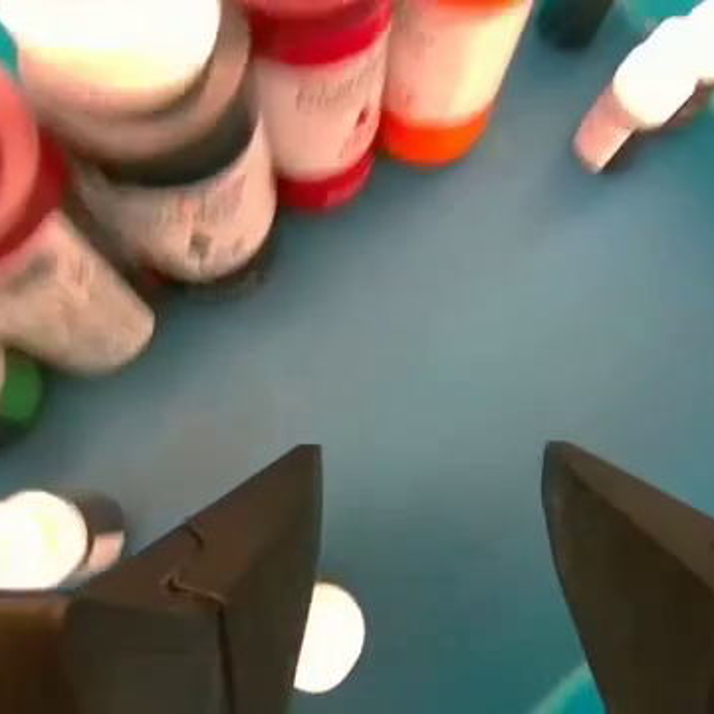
From where the picture was taken, the orange-capped food coloring bottle near [457, 36] is about 13.1 cm away.
To bring the tool in line with the small white-capped bottle near [645, 96], nudge it right.
In the wrist view, the vertical jog that puts the tool tip in line with the small white-capped bottle near [645, 96] is 6.3 cm up.
